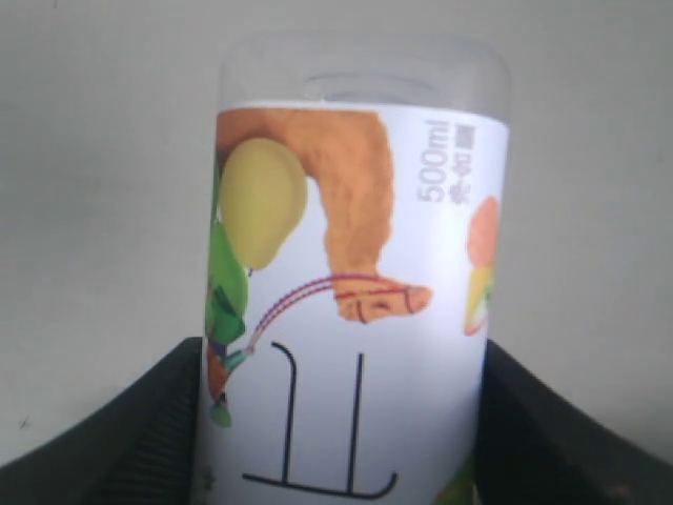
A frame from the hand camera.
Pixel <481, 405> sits 3.9 inches from the camera.
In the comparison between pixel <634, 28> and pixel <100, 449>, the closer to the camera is pixel <100, 449>.
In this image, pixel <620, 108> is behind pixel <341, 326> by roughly 8.3 inches.
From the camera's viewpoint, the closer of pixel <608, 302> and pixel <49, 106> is pixel <608, 302>.
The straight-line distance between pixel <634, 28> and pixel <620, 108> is 1.8 inches.
